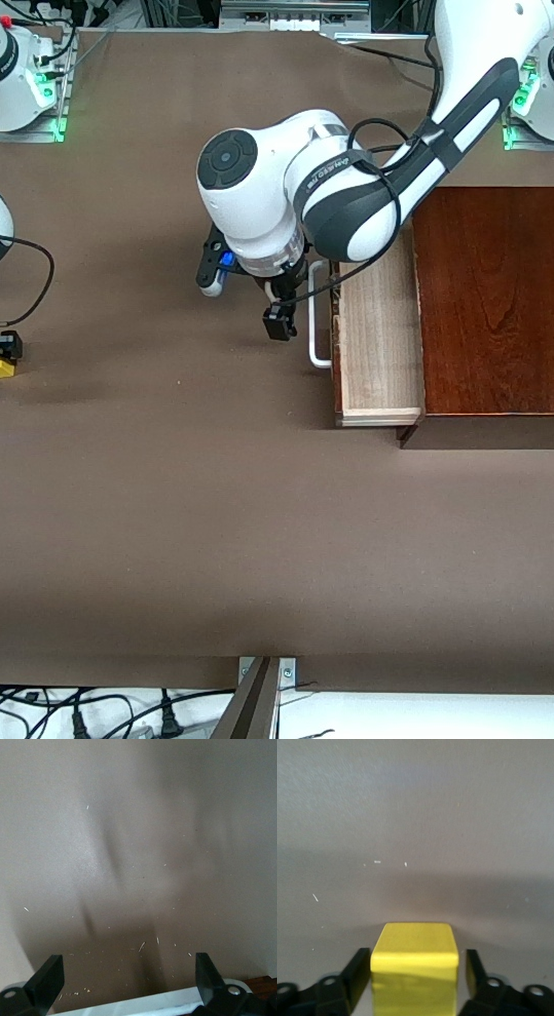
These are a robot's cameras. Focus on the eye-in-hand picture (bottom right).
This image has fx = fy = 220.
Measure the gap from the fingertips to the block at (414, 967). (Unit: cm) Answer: 4.2 centimetres
